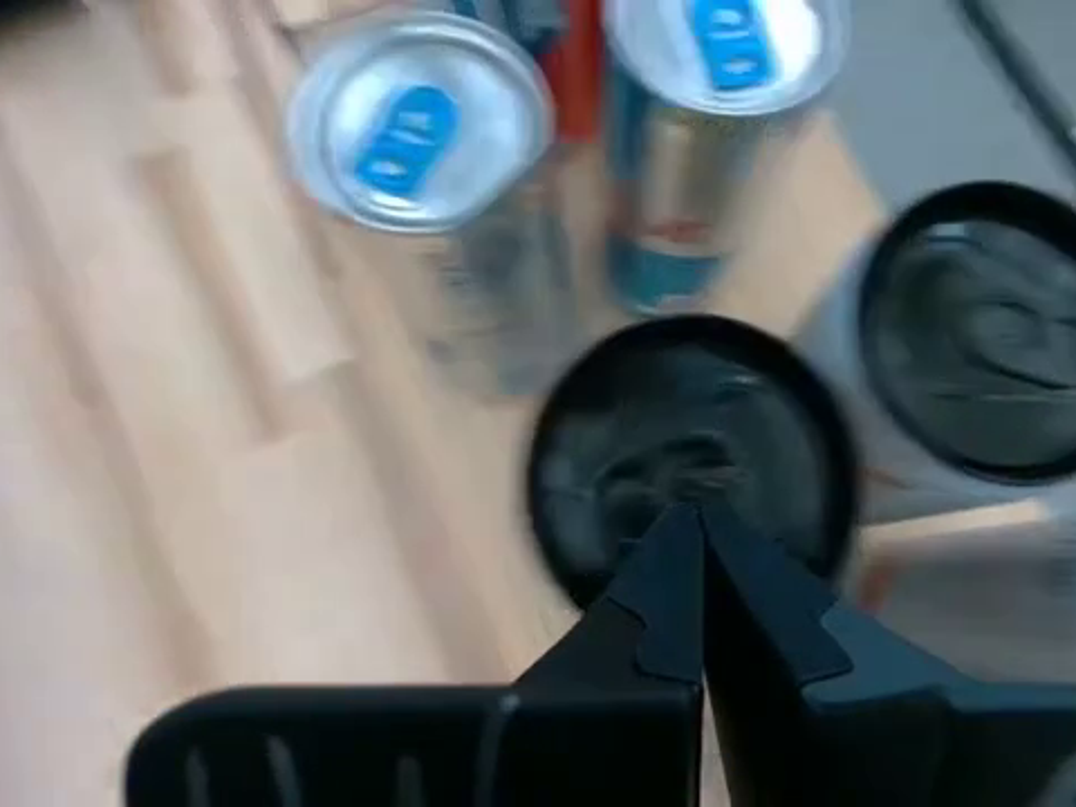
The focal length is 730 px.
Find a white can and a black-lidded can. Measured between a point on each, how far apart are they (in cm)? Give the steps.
White can: pixel (978, 337), depth ≈ 12.5 cm
Black-lidded can: pixel (689, 413), depth ≈ 12.0 cm
Gap in the image plane ≈ 5.2 cm
Depth gap = 12.5 − 12.0 = 0.5 cm
Distance = √(gap in the image plane² + depth gap²) = √(5.2² + 0.5²) = 5.2 cm
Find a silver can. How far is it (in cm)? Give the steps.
Location: (420, 115)
Edges: (388, 249), (553, 124)
Span in pixels = √((553 − 388)² + (249 − 124)²) = 207 px
True span ≈ 4.2 cm
Distance from the camera = focal length × true span ÷ span in pixels = 730 × 4.2 ÷ 207 = 14.8 cm
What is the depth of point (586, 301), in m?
0.285
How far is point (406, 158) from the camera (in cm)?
14.7
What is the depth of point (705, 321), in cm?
12.2
